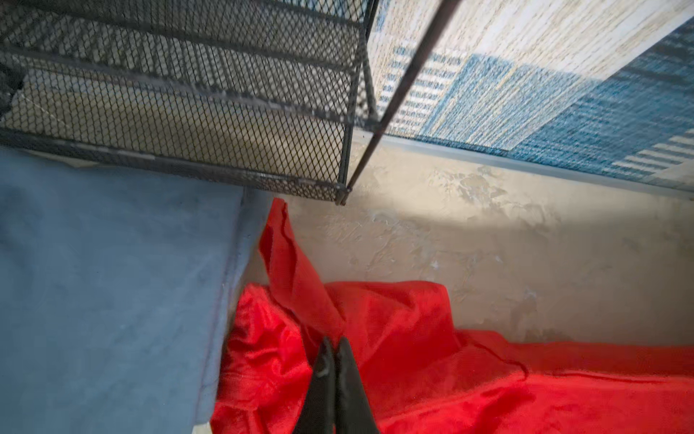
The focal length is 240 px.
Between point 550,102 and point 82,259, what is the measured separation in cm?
42.5

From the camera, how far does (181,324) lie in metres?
0.165

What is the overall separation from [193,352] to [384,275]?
0.578ft

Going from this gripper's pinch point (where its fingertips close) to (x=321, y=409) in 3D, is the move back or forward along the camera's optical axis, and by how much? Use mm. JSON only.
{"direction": "back", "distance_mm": 33}

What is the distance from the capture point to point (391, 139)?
1.000 ft

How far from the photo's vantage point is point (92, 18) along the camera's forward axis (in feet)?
0.651

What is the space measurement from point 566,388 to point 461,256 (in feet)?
0.443

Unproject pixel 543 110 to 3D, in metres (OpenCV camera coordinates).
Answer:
(0.228, -0.101, 0.262)

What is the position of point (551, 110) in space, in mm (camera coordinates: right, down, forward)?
(237, -100, 262)

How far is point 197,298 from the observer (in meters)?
0.168

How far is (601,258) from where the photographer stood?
0.948ft

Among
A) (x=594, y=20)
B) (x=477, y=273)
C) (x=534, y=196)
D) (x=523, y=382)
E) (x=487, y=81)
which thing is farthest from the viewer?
(x=534, y=196)

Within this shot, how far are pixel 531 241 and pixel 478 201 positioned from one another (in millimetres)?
74

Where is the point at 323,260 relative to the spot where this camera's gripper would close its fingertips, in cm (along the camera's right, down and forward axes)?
(-1.0, -0.1, 15.8)

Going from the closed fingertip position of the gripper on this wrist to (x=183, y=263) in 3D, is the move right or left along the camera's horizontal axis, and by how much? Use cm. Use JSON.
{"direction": "left", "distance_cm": 10.4}

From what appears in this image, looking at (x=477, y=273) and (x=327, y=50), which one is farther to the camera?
(x=477, y=273)

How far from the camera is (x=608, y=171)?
343 mm

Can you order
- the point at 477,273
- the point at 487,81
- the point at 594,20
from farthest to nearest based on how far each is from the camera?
1. the point at 477,273
2. the point at 487,81
3. the point at 594,20

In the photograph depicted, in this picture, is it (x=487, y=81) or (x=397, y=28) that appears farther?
(x=487, y=81)

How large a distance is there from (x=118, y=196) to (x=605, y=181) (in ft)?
1.776

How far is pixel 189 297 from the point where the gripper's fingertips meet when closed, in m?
0.123

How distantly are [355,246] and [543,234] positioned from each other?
0.230m

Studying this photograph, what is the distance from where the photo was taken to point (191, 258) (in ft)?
0.560

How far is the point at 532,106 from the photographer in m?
0.259

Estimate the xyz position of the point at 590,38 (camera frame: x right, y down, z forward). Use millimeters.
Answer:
(206, -128, 194)

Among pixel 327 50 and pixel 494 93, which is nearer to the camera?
pixel 327 50

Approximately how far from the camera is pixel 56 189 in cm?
16.0
